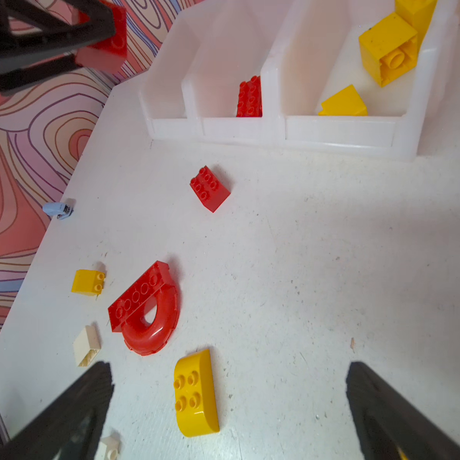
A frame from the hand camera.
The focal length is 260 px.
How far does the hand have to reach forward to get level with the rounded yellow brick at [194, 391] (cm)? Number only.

8.3

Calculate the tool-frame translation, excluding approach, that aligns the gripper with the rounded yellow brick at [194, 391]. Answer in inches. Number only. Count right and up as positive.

-1.2, -5.4

